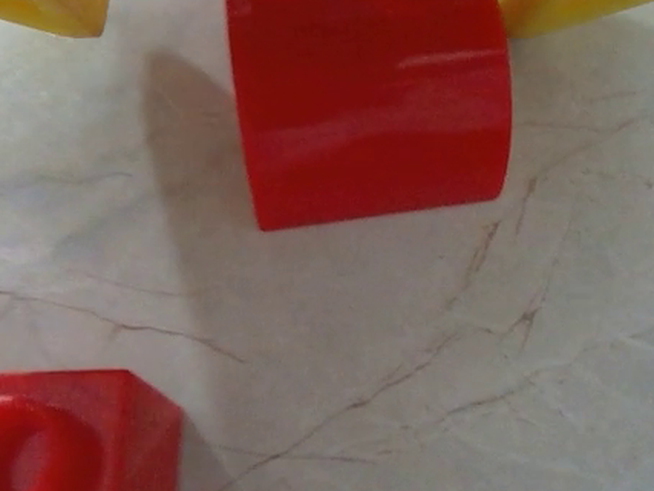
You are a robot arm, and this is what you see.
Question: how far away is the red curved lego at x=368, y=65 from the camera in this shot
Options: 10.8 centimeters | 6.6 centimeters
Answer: 6.6 centimeters

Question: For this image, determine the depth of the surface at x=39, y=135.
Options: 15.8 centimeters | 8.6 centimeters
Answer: 8.6 centimeters

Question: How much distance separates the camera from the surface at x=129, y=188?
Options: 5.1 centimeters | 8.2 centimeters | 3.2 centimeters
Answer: 8.2 centimeters

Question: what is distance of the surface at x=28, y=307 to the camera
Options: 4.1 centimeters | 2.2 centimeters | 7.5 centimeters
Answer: 7.5 centimeters

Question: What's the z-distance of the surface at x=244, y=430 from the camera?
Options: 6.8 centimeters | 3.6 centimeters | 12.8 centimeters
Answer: 6.8 centimeters

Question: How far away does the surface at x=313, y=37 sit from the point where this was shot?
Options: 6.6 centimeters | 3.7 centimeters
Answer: 6.6 centimeters

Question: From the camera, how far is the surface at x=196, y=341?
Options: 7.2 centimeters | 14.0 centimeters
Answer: 7.2 centimeters

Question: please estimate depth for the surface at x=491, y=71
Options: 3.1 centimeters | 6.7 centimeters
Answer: 6.7 centimeters

